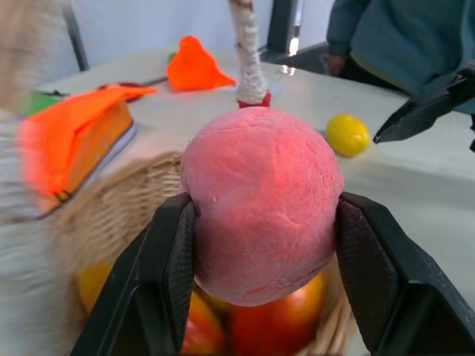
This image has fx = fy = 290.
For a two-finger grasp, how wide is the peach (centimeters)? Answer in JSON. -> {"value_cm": 5}
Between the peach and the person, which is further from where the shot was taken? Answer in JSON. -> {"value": "person"}
